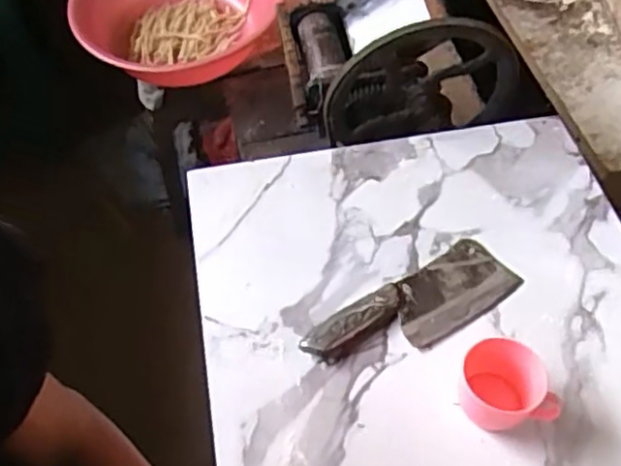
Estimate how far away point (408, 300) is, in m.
0.721
